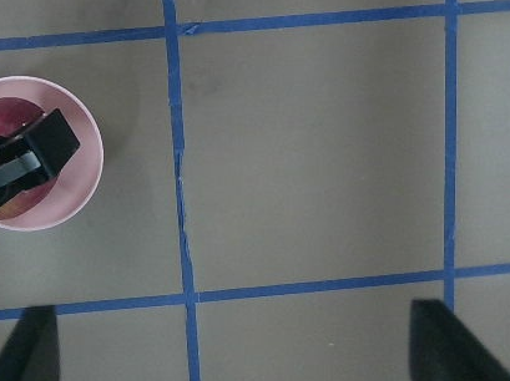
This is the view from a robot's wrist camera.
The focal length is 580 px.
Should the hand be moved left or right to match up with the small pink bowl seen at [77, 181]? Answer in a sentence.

For alignment with the small pink bowl, the direction of travel is left.

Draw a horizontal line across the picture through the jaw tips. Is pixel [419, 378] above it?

Nope.

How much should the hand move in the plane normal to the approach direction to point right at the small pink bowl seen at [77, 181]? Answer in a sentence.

The alignment correction needed for the small pink bowl seen at [77, 181] in the end effector's frame is 4.1 inches left and 1.4 inches down.

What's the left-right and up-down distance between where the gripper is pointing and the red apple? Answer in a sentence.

Aiming the tool tip at the red apple without moving forward requires 5.8 inches left and 1.0 inches up.

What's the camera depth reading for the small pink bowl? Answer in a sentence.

The distance between the camera and the small pink bowl comes out to 18.6 inches.

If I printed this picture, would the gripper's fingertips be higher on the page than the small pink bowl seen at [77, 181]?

Nope.

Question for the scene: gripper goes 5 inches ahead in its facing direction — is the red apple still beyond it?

yep

